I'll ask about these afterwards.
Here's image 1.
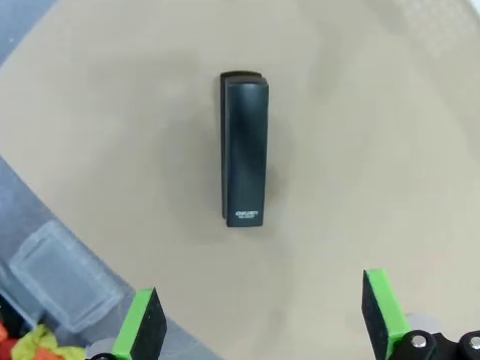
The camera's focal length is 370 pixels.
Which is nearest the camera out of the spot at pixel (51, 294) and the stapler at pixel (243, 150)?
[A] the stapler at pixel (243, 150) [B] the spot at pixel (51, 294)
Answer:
A
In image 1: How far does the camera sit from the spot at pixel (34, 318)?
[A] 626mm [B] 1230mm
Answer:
B
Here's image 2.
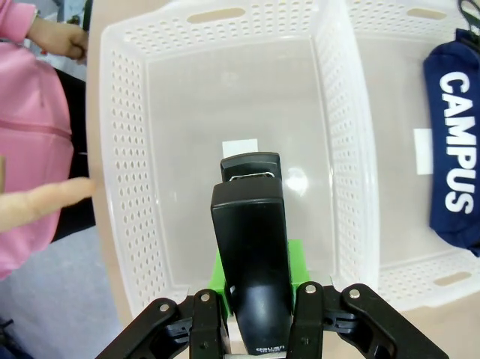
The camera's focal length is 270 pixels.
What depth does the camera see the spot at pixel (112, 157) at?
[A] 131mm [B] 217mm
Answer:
B
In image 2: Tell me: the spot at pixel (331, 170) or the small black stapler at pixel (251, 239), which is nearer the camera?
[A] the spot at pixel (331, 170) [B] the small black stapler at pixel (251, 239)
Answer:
B
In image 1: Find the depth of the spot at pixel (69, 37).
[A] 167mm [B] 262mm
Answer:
B
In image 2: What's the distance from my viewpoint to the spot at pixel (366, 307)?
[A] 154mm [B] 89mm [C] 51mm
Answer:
B
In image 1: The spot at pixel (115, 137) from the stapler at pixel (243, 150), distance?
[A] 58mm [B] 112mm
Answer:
B
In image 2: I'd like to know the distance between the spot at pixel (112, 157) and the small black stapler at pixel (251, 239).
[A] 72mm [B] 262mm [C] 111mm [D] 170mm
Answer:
D
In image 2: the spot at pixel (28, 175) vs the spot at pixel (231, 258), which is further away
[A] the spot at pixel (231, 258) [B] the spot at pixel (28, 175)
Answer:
B
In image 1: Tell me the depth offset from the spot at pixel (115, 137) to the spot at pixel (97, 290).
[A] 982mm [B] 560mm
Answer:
A
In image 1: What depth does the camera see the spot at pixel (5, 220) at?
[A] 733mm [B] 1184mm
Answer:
B
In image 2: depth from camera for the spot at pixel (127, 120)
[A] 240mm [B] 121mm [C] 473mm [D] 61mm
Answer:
A
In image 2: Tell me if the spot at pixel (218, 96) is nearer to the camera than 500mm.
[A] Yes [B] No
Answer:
A
